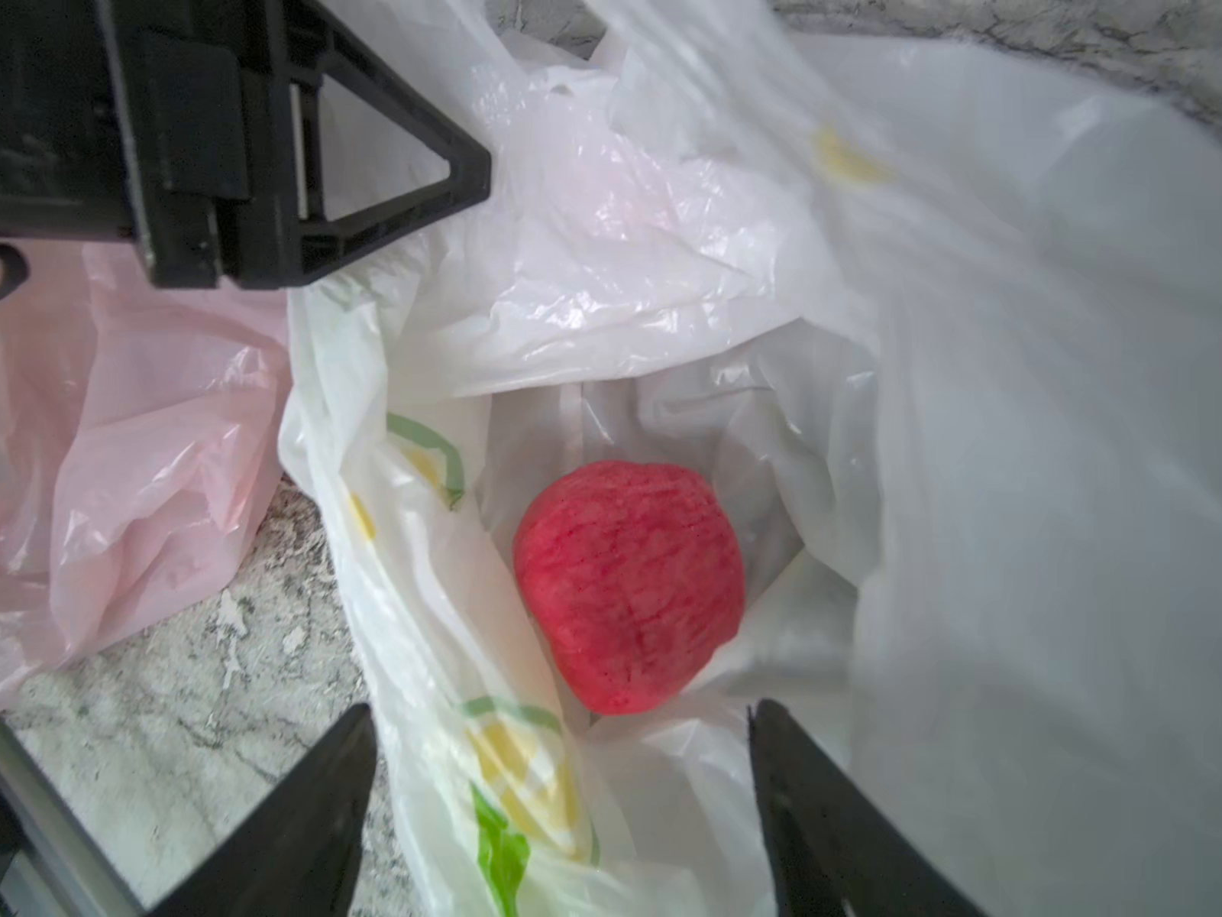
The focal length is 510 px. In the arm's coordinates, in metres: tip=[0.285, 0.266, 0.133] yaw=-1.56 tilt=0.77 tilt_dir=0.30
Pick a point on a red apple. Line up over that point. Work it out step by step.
Red apple: at (632, 587)
Where the gripper would land: (621, 685)
Gap right in the image ≈ 0.005 m
Gap up in the image ≈ 0.026 m
Image right, in the arm's axes = (cos(yaw), sin(yaw)) = (cos(-1.56), sin(-1.56)) = (0.011, -1.000)
Image up, in the arm's axes = (-sin(yaw), cos(yaw)) = (1.000, 0.011)
Move = gap right * image right + gap up * image up = 0.005 * (0.011, -1.000) + 0.026 * (1.000, 0.011) = (0.026, -0.005) m
Goal = tip + move = (0.285, 0.266) + (0.026, -0.005) = (0.311, 0.261) m
Distance to move = sqrt(0.026^2 + (-0.005)^2) = 0.026 m
Lined up before the move (within 0.02 m)? 0.026 >= 0.02, so no
